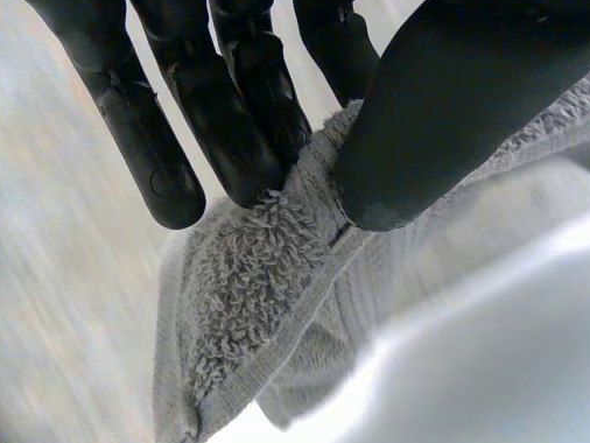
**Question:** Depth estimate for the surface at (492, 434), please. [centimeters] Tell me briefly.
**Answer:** Roughly 39.5cm from the viewpoint.

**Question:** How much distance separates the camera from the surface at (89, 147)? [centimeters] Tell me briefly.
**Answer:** 53.5cm from the camera.

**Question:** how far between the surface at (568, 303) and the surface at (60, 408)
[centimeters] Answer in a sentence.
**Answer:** I'd say 62.1cm.

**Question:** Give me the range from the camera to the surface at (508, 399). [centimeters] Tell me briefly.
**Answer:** Estimated at 42.7cm.

